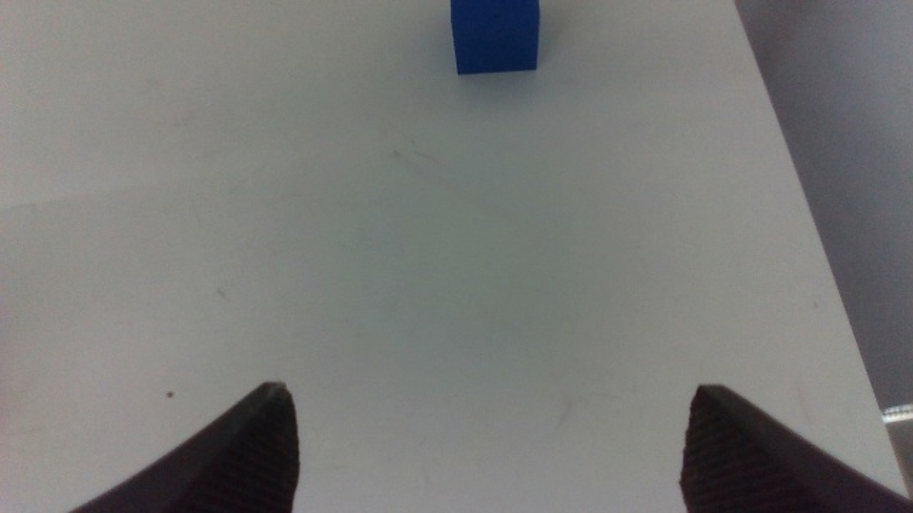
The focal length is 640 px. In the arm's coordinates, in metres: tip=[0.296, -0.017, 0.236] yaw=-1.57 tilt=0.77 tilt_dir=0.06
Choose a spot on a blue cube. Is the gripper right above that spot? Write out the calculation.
Blue cube: pixel (495, 23)
Going straight down, the gripper lands at: (494, 505)
Offset right in the picture ≈ 0.006 m
Offset up in the picture ≈ 0.257 m
Picture right, in the arm's axes = (cos(yaw), sin(yaw)) = (cos(-1.57), sin(-1.57)) = (0.001, -1.000)
Picture up, in the arm's axes = (-sin(yaw), cos(yaw)) = (1.000, 0.001)
Move = offset right * picture right + offset up * picture up = 0.006 * (0.001, -1.000) + 0.257 * (1.000, 0.001) = (0.257, -0.006) m
Goal = tip + move = (0.296, -0.017) + (0.257, -0.006) = (0.553, -0.023) m
Length of the move = sqrt(0.257^2 + (-0.006)^2) = 0.257 m
Lined up (within 0.02 m)? 0.257 >= 0.02, so no
